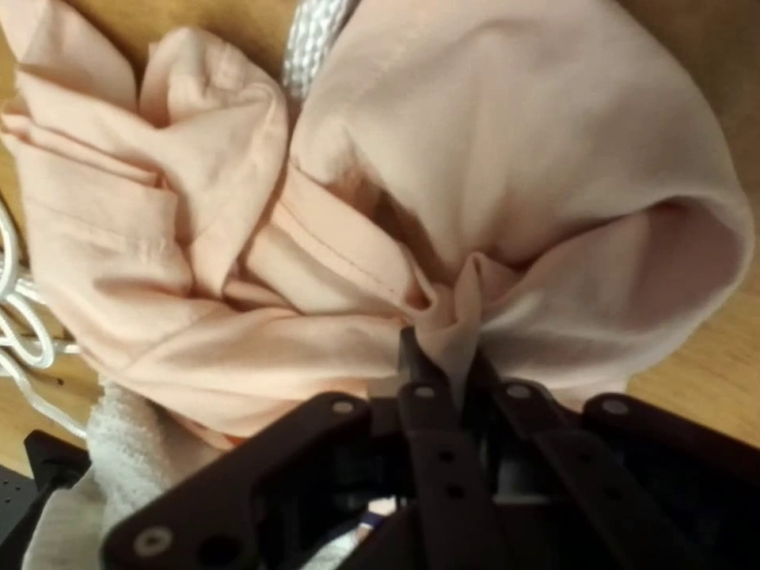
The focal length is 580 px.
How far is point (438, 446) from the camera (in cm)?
10.0
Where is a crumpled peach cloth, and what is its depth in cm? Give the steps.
Pixel: (332, 277)
Opposite edges: (27, 222), (751, 222)
Span in the image = 751 - 27 = 724 px
Physical span ~ 20.5 cm
Distance = focal length * physical span / span in the image = 580 * 20.5 / 724 = 16.4 cm
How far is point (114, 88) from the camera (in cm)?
19.2
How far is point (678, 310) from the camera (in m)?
0.149
